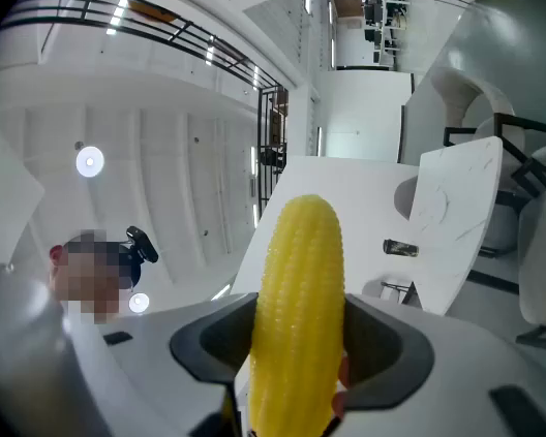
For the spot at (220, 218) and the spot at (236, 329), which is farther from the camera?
The spot at (220, 218)
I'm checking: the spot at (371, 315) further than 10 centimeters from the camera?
No
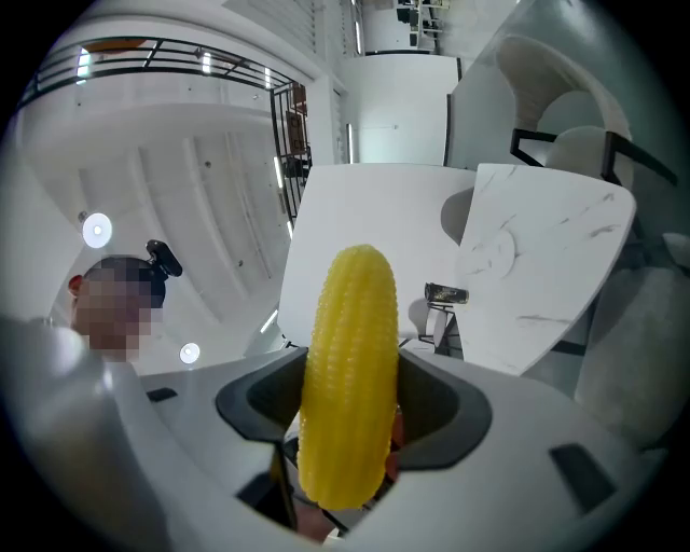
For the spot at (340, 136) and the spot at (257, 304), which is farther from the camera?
The spot at (257, 304)
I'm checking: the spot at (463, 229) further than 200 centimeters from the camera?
No
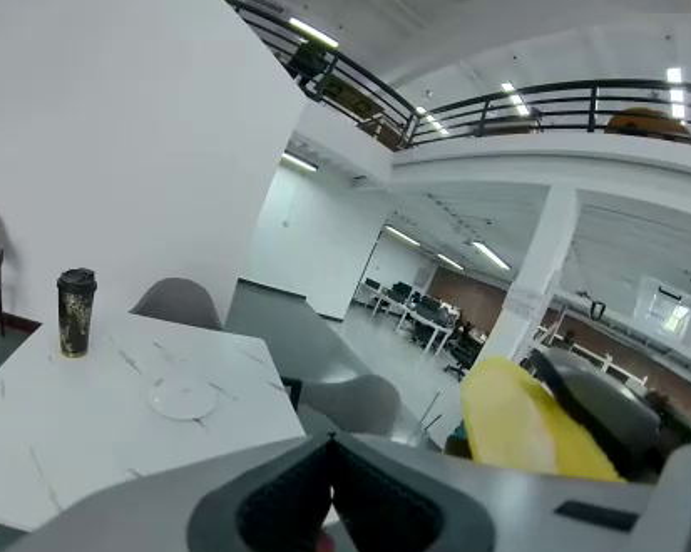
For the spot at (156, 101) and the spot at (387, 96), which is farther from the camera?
The spot at (387, 96)
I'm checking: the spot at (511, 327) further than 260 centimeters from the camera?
No
